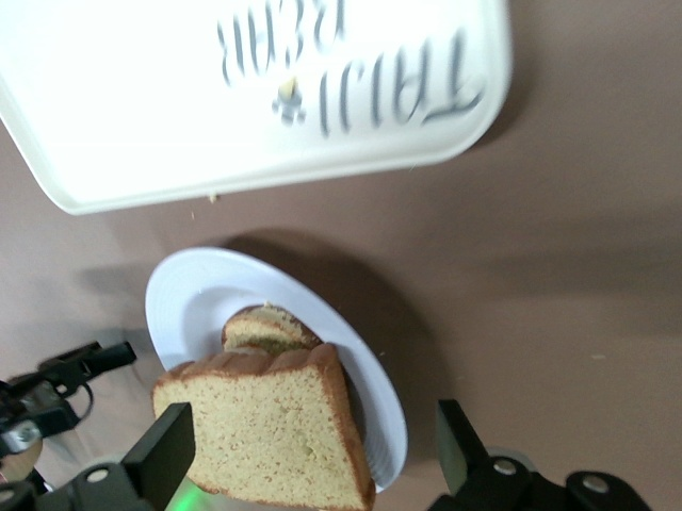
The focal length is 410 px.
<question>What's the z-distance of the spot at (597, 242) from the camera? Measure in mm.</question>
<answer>Approximately 174 mm</answer>
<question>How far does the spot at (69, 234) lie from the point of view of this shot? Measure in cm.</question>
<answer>Approximately 39.3 cm</answer>
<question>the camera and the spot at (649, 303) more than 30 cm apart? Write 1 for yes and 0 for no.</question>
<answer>0</answer>
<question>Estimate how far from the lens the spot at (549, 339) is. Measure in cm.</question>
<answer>Approximately 20.5 cm</answer>
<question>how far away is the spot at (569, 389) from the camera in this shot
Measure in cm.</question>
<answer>Approximately 21.2 cm</answer>
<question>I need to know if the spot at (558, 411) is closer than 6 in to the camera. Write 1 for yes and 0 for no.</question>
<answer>0</answer>
